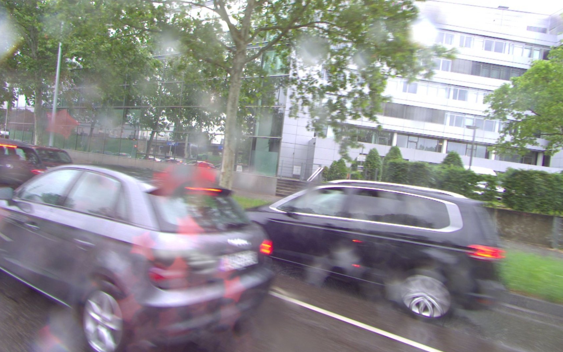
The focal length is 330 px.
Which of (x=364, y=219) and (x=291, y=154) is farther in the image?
(x=291, y=154)

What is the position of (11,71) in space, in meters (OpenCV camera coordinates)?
(-14.62, -5.43, 17.96)

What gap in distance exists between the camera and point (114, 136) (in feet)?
160

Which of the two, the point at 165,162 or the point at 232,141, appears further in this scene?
the point at 165,162

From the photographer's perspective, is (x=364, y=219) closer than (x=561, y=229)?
Yes

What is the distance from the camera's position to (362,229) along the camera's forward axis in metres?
4.54

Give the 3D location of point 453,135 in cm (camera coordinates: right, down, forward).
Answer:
(2459, -554, 4644)

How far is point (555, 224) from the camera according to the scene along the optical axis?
13541mm

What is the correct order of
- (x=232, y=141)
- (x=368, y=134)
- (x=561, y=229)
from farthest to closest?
(x=368, y=134) > (x=561, y=229) > (x=232, y=141)

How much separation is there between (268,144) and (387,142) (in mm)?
17155

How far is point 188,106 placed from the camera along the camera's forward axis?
31.9m

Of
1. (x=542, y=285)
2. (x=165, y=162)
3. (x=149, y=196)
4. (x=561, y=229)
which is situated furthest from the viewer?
(x=165, y=162)

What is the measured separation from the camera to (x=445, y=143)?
4701 centimetres

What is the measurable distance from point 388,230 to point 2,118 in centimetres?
8013

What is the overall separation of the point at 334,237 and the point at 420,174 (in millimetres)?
13530

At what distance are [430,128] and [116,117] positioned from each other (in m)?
40.7

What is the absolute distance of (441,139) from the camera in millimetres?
47562

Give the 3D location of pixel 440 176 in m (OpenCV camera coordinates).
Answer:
(9.20, 0.04, 18.78)

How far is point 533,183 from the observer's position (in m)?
14.3

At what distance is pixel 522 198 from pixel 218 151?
1821cm

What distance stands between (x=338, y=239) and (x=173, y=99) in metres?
34.3

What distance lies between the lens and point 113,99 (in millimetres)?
18881

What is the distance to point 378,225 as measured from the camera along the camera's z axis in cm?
447
